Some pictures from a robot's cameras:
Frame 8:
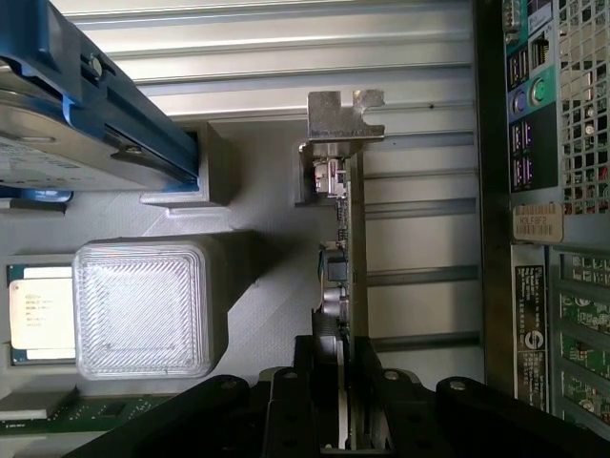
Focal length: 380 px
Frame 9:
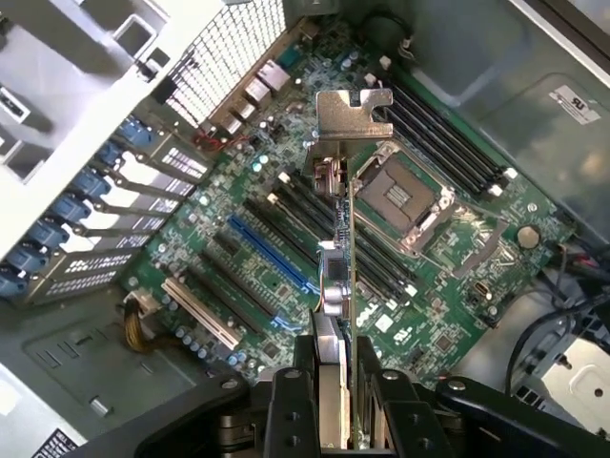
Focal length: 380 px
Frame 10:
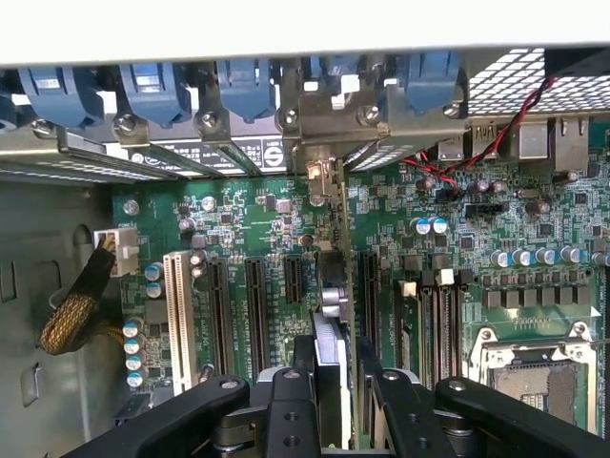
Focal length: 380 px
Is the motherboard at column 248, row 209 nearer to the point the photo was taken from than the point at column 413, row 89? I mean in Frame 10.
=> no
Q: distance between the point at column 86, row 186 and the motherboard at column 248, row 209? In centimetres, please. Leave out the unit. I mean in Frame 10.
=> 8.1
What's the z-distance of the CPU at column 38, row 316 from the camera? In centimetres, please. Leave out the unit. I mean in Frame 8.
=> 19.4
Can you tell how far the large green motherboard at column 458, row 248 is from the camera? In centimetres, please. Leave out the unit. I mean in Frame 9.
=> 33.7
